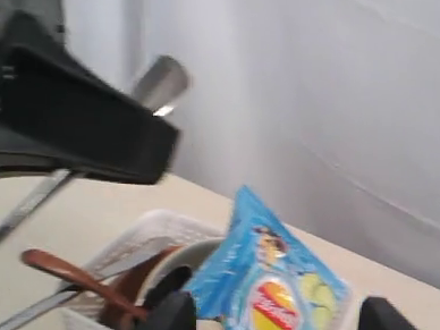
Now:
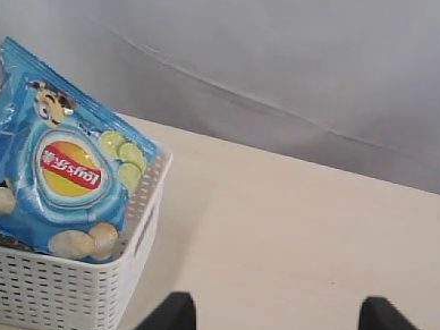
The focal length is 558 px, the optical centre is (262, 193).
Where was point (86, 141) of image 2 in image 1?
[290, 283]
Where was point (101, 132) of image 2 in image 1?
[302, 274]
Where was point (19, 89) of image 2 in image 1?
[245, 233]
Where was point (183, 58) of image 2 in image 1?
[363, 176]
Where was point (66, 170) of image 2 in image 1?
[269, 311]
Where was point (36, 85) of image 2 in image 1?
[259, 230]
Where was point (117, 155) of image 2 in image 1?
[312, 298]
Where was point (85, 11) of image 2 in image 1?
[282, 124]
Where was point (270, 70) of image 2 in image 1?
out of view
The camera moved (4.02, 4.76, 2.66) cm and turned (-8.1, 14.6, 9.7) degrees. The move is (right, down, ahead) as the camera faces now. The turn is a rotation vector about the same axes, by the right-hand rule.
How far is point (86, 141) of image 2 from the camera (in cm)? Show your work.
Same point in image 1: (290, 283)
Lens distortion: small
With the camera's turn undone = (290, 283) rotated by (8.1, -14.6, -9.7) degrees = (155, 210)
Disparity in x = 155 − 86 = 69 px
Pixels from centre = 155 − 262 = -107 px
Depth = (focal length × move right − pixels from centre × move ahead) ÷ disparity = (558 × 4.02 − (-107) × 2.66) ÷ 69 = (2243.16 − (-284.62)) ÷ 69 = 2527.78 ÷ 69 = 36.6 cm
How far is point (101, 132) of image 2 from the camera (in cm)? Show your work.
Same point in image 1: (302, 274)
Lens distortion: small
With the camera's turn undone = (302, 274) rotated by (8.1, -14.6, -9.7) degrees = (166, 199)
Disparity in y = 199 − 132 = 67 px
Pixels from centre = 199 − 193 = 6 px
Depth = (focal length × move down − pixels from centre × move ahead) ÷ disparity = (558 × 4.76 − 6 × 2.66) ÷ 67 = (2656.08 − 15.96) ÷ 67 = 2640.12 ÷ 67 = 39.4 cm
